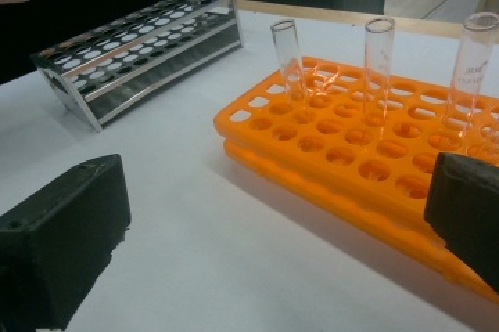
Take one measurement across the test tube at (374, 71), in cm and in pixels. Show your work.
Actual size ≈ 1.4 cm
Endpoints: (365, 71), (390, 72)
Apparent size = √((390 − 365)² + (72 − 71)²) = 25 px
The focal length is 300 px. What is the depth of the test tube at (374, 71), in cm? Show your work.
Distance from the camera = focal length × actual size / apparent size = 300 × 1.4 / 25 = 16.8 cm
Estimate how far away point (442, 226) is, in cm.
8.2
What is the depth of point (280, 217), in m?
0.22
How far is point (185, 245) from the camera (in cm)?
21.7
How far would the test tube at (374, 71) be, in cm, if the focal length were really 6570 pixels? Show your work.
Distance from the camera = focal length × actual size / apparent size = 6570 × 1.4 / 25 = 367.9 cm
